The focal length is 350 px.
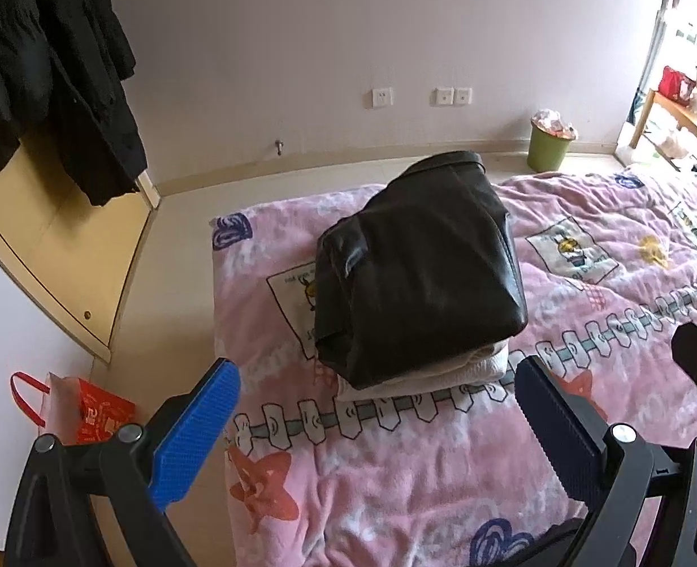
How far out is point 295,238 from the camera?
0.72m

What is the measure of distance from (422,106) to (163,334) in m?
1.48

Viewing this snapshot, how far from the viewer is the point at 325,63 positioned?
125.3cm

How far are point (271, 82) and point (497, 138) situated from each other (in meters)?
1.18

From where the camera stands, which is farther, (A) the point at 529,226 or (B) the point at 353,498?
(A) the point at 529,226

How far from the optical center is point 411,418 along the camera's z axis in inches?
20.12

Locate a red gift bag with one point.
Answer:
[88,409]

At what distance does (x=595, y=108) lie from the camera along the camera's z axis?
1.43 metres

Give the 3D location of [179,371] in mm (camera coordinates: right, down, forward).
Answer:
(-581, 306, 1071)

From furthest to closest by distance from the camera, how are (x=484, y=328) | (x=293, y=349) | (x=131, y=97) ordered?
(x=131, y=97) → (x=293, y=349) → (x=484, y=328)

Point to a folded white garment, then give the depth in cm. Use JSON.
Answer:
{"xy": [427, 378], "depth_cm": 49.2}

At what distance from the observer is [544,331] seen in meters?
0.57

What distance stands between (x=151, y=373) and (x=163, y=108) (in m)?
1.14

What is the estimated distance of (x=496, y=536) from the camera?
38.4 centimetres

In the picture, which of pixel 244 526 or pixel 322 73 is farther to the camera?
pixel 322 73

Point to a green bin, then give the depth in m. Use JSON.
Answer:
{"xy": [549, 146], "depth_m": 1.389}

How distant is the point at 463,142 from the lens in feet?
5.36

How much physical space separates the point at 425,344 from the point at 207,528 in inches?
33.62

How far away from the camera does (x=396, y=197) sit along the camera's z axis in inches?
22.25

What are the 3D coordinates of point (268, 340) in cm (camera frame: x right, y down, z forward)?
(-14.0, 10.0, 59.4)

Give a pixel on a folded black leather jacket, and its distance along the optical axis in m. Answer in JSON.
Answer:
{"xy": [416, 273], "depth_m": 0.439}
